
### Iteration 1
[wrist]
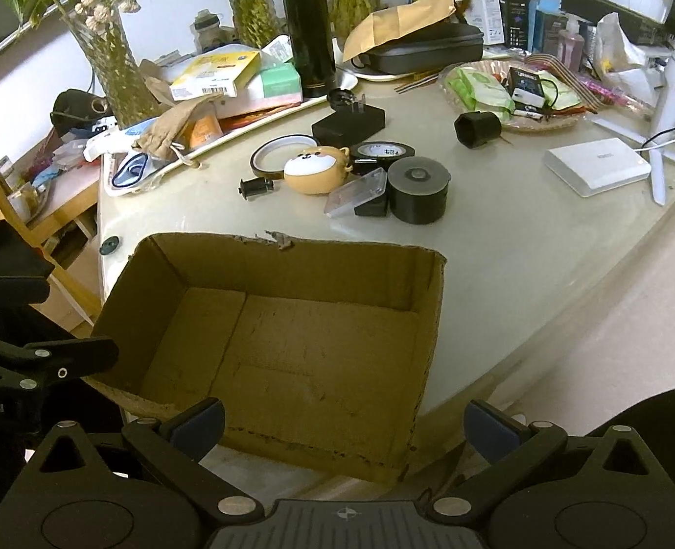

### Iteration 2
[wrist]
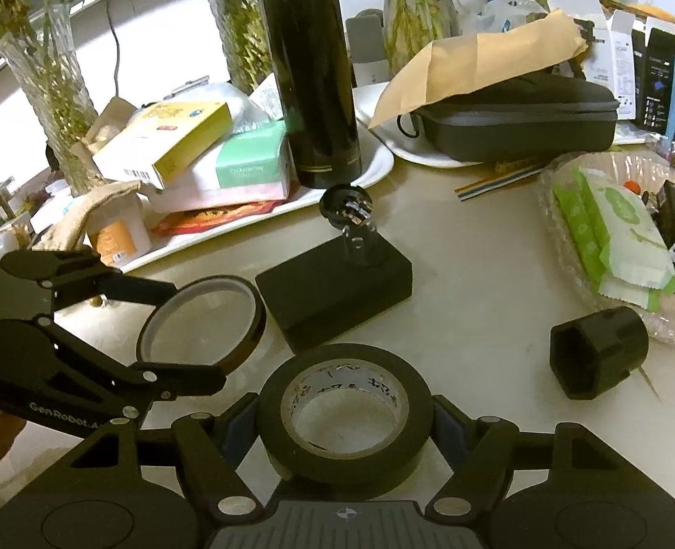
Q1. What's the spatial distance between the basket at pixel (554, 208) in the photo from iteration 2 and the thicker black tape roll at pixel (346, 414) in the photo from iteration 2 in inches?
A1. approximately 8.5 inches

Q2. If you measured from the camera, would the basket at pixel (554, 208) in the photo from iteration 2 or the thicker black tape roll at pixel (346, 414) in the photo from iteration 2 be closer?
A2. the thicker black tape roll

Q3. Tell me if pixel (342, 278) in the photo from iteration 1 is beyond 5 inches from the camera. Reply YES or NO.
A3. YES

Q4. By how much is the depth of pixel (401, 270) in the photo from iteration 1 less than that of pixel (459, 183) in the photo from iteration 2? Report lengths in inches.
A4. 2.9 inches

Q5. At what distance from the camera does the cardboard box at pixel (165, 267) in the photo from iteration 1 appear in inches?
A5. approximately 11.7 inches

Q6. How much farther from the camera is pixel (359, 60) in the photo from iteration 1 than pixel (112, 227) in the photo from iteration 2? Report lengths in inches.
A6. 12.8 inches

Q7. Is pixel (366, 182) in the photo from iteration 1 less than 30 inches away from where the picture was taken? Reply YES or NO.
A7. YES

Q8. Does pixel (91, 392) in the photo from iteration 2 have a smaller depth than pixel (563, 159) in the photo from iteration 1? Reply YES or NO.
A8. YES

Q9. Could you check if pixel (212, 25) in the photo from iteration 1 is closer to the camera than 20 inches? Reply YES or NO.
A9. NO

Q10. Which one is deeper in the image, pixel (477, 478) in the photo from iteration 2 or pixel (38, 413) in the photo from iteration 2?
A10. pixel (38, 413) in the photo from iteration 2

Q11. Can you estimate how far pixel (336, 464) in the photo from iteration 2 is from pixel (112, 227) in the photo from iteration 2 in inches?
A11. approximately 10.7 inches

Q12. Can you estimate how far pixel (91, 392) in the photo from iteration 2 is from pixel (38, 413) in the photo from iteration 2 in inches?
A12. approximately 1.1 inches

